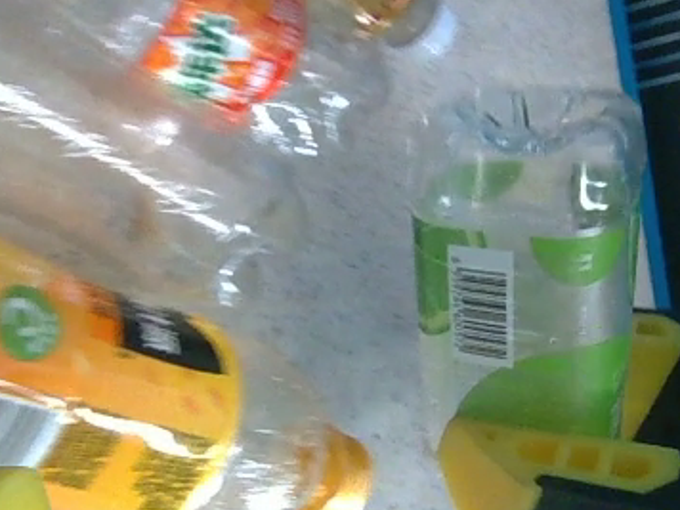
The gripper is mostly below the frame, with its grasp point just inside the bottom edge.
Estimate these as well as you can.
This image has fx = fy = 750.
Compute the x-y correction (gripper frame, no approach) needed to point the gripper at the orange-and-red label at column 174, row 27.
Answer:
Move 71 mm to the left and 29 mm up.
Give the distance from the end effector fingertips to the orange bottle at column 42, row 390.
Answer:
Around 102 mm, I'd say.
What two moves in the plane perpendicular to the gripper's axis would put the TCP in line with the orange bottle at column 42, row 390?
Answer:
The in-plane displacement from the gripper axis to the orange bottle at column 42, row 390 amounts to 79 mm to the left and 28 mm down.
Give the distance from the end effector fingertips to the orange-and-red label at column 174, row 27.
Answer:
Around 170 mm, I'd say.
